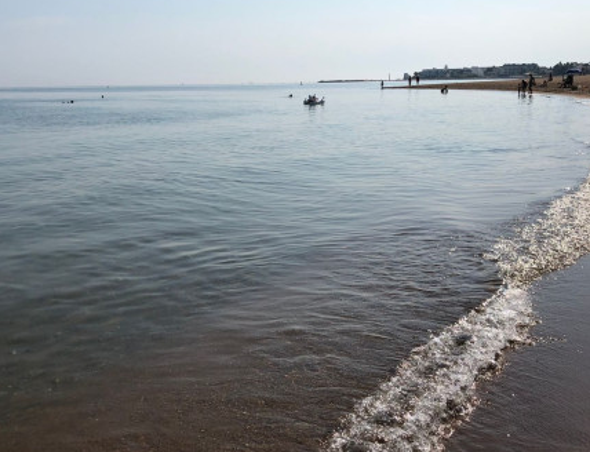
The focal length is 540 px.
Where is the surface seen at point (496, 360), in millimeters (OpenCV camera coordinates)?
(2167, 1453, 5982)

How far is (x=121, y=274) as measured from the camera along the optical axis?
895 centimetres

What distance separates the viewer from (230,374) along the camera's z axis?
5.69m

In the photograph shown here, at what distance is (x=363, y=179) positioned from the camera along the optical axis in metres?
19.3

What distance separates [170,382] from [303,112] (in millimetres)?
66169

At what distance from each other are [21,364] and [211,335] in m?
2.20

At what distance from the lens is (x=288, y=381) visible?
18.2 feet

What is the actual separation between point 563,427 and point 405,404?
1.30m

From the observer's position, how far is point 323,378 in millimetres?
5601

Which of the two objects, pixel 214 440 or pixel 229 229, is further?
pixel 229 229

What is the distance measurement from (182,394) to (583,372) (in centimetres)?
402

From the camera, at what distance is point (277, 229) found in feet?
40.4

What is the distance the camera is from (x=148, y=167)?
75.6 feet

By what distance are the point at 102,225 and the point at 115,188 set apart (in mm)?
5586

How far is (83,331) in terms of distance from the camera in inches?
266

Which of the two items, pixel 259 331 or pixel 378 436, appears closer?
pixel 378 436

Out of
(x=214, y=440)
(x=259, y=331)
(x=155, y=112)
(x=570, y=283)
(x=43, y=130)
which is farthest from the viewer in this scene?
(x=155, y=112)

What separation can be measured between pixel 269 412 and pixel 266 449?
547mm

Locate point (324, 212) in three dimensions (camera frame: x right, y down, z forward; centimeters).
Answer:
(75, -33, 1408)

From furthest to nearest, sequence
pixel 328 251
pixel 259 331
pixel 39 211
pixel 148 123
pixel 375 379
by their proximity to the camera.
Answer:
pixel 148 123 → pixel 39 211 → pixel 328 251 → pixel 259 331 → pixel 375 379

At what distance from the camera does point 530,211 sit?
1330 cm

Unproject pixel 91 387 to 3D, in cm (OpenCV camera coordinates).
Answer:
(-210, 167, 544)
